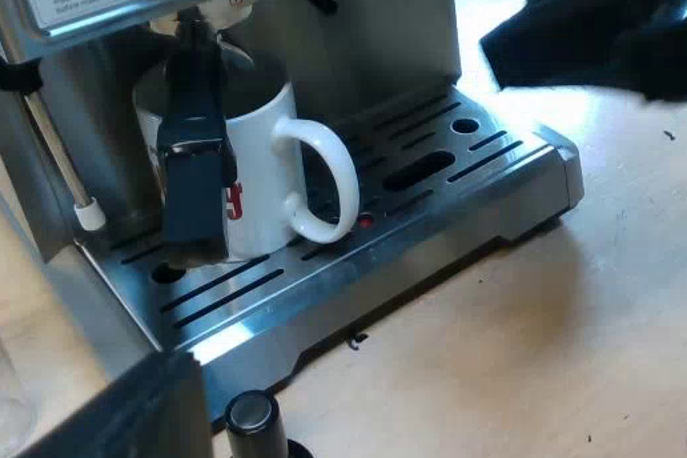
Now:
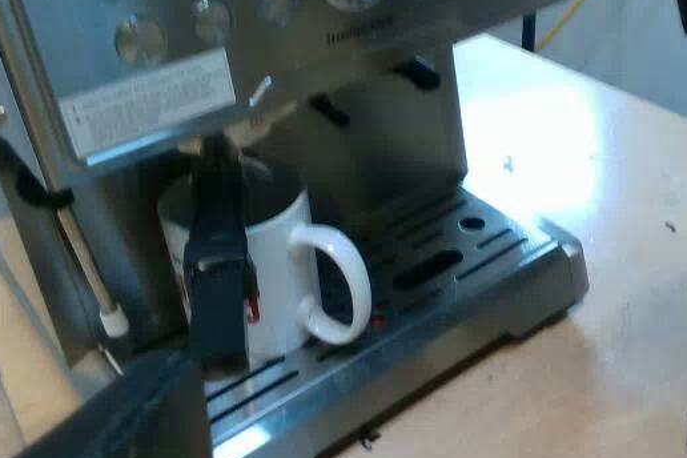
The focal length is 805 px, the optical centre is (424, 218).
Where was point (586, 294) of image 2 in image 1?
[580, 200]
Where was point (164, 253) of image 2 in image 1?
[141, 147]
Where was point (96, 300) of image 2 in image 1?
[70, 193]
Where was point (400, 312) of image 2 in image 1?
[389, 213]
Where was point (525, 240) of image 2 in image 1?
[519, 143]
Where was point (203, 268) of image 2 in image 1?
[177, 150]
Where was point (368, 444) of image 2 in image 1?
[354, 344]
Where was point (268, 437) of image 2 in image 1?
[251, 334]
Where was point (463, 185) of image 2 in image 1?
[457, 87]
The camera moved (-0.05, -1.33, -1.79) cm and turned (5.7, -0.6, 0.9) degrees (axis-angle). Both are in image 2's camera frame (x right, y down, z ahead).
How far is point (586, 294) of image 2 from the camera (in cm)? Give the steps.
In image 1: (580, 200)
Lens distortion: small
Corrected for the turn = (580, 200) rotated by (-5.7, 0.6, -0.9) degrees = (590, 278)
Shift in y = 278 - 294 = -16 px
Pixels from centre = 278 - 218 = 60 px
Depth = (focal length * move down - pixels from centre * move ahead) / shift = (805 * (-1.33) - 60 * (-1.79)) / (-16) = (-1070.65 - (-107.4)) / (-16) = -963.25 / (-16) = 60.2 cm
